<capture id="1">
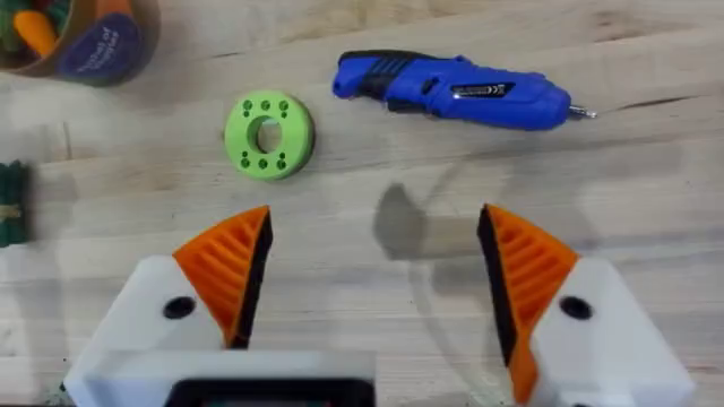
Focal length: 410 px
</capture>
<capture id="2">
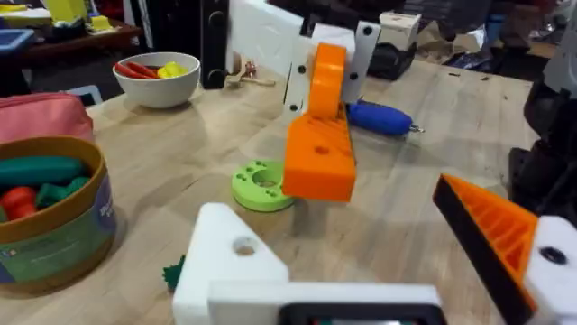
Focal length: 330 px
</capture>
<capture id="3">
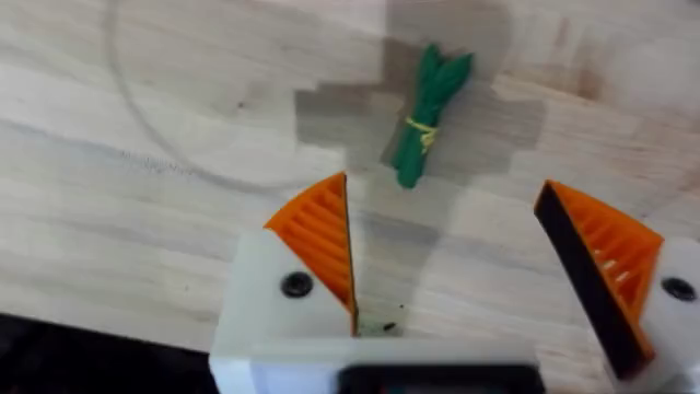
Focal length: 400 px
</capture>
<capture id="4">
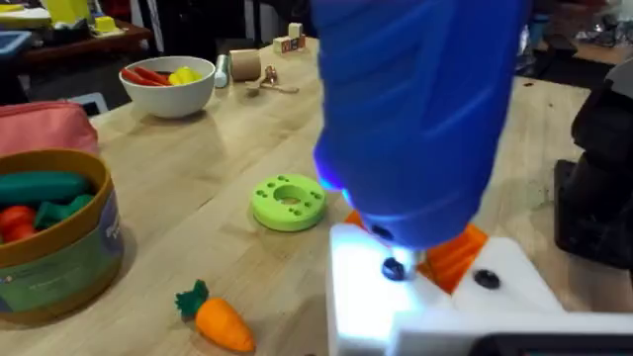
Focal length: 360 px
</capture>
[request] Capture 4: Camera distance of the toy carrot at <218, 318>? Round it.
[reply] 28 centimeters, roughly.
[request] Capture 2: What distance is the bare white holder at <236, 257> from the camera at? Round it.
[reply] Roughly 14 centimeters from the viewpoint.
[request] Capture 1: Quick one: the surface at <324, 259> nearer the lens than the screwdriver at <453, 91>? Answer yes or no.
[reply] No.
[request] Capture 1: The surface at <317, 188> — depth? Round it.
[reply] 41 centimeters from the camera.
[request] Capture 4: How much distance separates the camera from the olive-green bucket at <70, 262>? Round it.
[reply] I'd say 28 centimeters.
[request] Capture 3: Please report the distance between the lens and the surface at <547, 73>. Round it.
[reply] Approximately 26 centimeters.
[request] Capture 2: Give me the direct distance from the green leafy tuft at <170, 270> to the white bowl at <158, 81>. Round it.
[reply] Approximately 35 centimeters.
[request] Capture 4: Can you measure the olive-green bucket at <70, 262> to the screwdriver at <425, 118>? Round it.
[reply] Roughly 30 centimeters.
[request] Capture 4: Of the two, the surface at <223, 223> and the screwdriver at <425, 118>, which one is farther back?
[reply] The surface at <223, 223>, I'd say.
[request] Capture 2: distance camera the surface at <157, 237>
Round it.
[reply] 36 centimeters from the camera.
